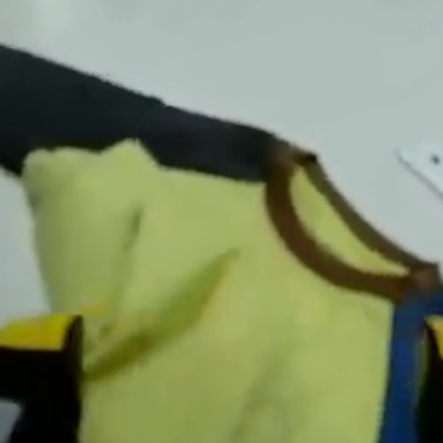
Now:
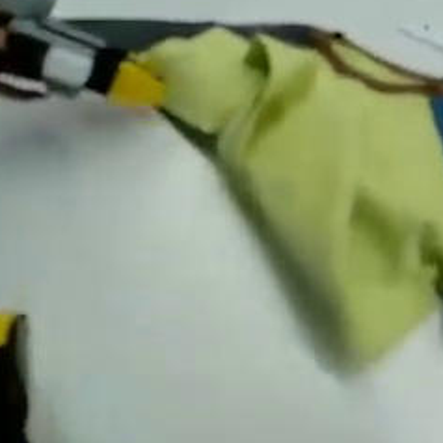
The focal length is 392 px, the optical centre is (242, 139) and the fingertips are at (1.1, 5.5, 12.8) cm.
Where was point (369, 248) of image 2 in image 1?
out of view
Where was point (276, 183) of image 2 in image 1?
out of view
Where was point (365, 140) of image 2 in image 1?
[269, 392]
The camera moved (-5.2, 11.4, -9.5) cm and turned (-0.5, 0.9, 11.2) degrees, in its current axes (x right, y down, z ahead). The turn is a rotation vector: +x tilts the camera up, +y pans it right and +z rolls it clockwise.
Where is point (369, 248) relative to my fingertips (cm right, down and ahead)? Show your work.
Match in image 1: out of view, so can't triangulate
Estimated depth ≈ 19.0 cm
Right of the camera ≈ 6.6 cm
Down from the camera ≈ 5.6 cm
From the fingertips = (right, down, depth) − fingertips = (6.6, 5.6, 19.0) − (1.1, 5.5, 12.8) = (5.5, 0.1, 6.2) cm
Is that point where the fingertips would close? no
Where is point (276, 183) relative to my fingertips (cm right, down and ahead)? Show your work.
Match in image 1: out of view, so can't triangulate
Estimated depth ≈ 21.9 cm
Right of the camera = (x − centre x) × depth / focal length = (276 − 242) × 21.9 / 392 = 1.9 cm
Down from the camera = (y − centre y) × depth / focal length = (183 − 139) × 21.9 / 392 = 2.5 cm
From the fingertips = (right, down, depth) − fingertips = (1.9, 2.5, 21.9) − (1.1, 5.5, 12.8) = (0.8, -3.0, 9.1) cm
Is that point where the fingertips would close? no
